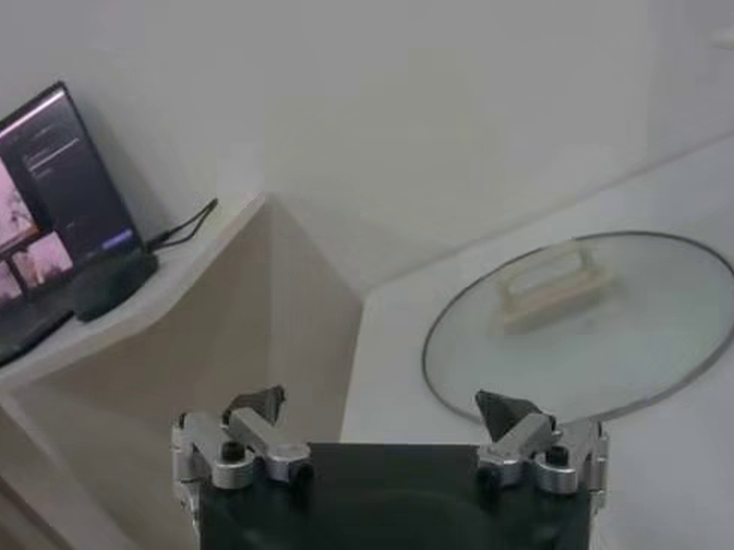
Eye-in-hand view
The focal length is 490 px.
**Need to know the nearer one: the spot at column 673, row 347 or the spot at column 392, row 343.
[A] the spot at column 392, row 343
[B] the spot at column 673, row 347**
[B] the spot at column 673, row 347

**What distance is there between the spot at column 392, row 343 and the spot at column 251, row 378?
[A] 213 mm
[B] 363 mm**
[B] 363 mm

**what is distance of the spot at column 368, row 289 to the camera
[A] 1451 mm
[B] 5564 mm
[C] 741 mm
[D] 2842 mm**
[C] 741 mm

